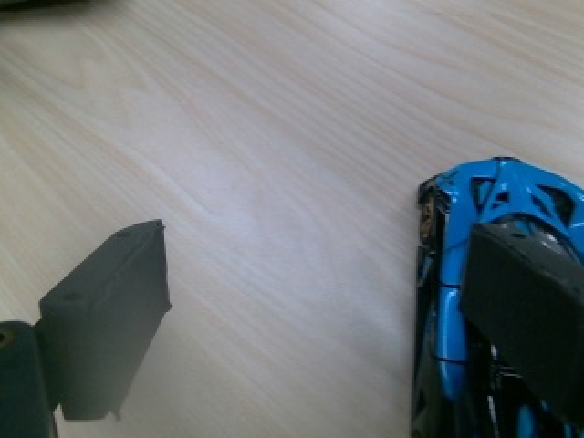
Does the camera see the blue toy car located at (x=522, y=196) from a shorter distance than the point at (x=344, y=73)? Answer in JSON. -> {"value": true}
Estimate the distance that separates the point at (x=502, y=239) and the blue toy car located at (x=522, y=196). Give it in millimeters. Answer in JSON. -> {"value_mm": 83}
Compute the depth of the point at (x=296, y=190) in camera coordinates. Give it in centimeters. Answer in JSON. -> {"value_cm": 18.4}
